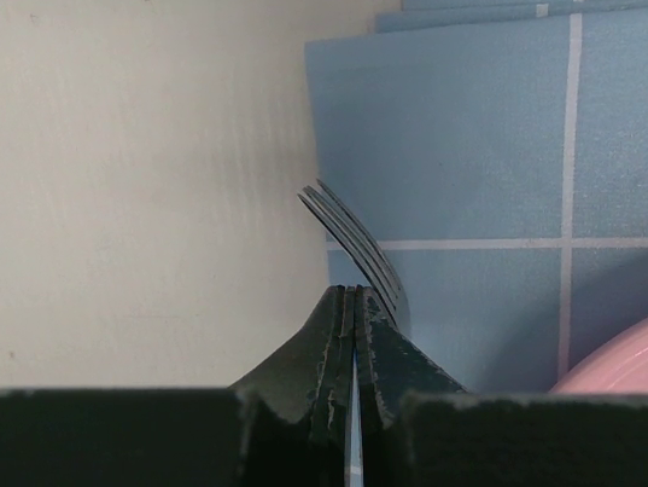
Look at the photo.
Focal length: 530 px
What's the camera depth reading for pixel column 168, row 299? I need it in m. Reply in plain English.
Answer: The camera is 0.19 m from pixel column 168, row 299.
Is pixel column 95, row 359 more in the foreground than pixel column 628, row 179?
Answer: no
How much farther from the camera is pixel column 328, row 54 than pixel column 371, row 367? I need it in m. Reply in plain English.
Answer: The gap is 0.06 m.
